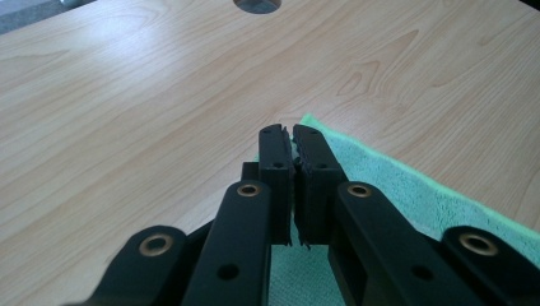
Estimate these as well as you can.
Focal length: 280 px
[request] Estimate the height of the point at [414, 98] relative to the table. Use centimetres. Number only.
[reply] 0.0
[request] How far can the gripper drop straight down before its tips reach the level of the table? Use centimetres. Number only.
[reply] 7.8
